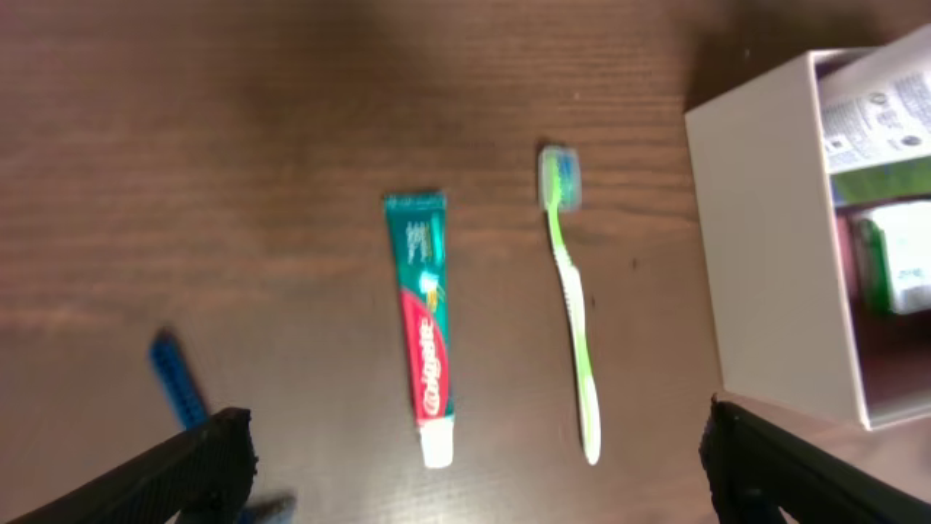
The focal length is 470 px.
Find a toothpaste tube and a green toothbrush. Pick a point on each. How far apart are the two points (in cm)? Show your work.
Toothpaste tube: at (415, 211), depth: about 26.3 cm
Green toothbrush: at (560, 181), depth: about 27.8 cm
Gap in the image plane: about 8.6 cm
Depth gap = 27.8 - 26.3 = 1.5 cm
Straight-line distance = sqrt(gap in the image plane^2 + depth gap^2) = sqrt(8.6^2 + 1.5^2) = 8.7 cm
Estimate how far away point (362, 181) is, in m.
0.27
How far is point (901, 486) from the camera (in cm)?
36.2
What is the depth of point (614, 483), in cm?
29.8
